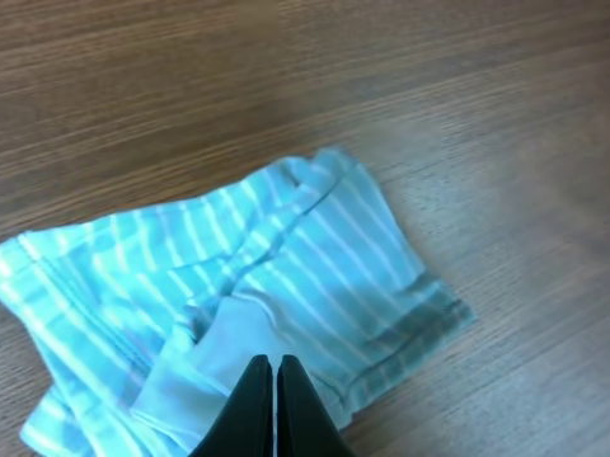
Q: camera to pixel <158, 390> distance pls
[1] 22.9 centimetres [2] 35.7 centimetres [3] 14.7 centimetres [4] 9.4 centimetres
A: [3]
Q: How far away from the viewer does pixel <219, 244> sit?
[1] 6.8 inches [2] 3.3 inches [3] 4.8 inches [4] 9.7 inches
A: [1]
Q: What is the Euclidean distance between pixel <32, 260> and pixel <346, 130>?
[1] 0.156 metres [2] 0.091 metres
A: [1]
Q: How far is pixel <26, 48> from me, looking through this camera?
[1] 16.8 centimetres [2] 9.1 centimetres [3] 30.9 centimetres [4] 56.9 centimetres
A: [1]
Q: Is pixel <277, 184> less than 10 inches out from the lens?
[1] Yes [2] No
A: [1]
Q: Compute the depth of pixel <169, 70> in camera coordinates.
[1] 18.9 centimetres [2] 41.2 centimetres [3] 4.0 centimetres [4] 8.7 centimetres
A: [1]
